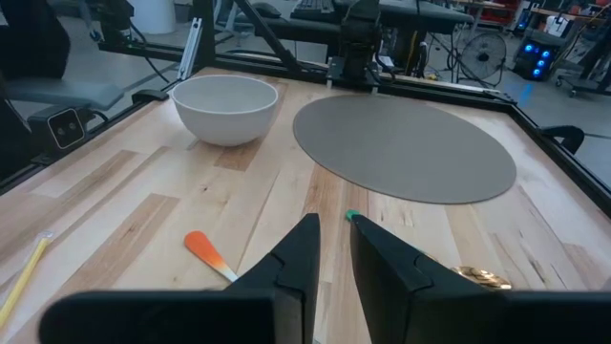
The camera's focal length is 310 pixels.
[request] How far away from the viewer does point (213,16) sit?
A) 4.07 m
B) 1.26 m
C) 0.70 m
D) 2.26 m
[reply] C
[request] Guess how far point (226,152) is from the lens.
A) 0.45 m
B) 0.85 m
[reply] A
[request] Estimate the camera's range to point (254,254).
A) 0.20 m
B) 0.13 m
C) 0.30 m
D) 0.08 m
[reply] C
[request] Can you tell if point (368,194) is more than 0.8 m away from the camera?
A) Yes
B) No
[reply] B
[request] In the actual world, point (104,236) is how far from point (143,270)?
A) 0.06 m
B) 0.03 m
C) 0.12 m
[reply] A
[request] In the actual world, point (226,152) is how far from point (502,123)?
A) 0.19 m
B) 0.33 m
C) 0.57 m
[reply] C
